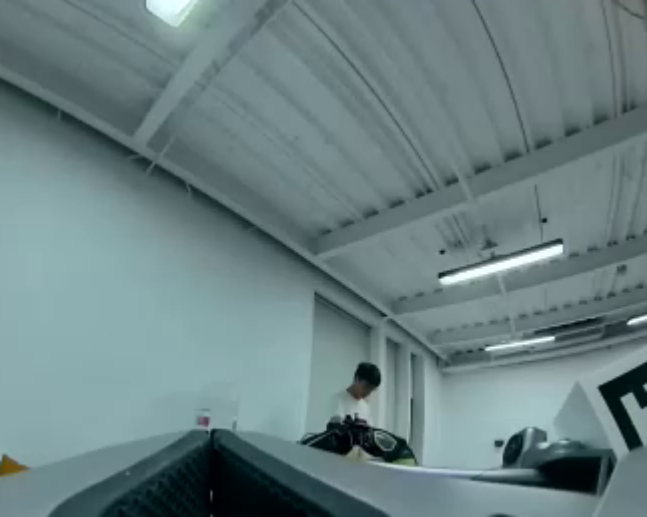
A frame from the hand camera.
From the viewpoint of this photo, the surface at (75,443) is 105 cm away.
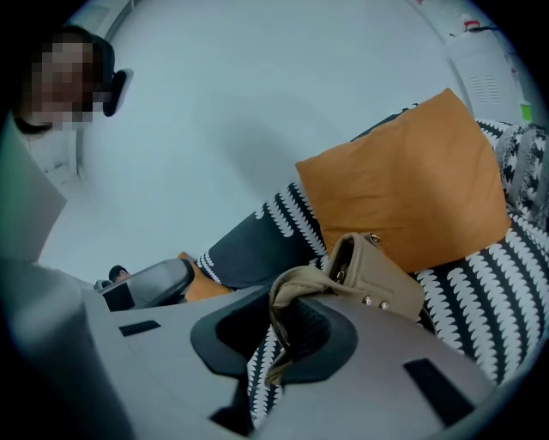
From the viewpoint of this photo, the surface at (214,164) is 52 cm away.
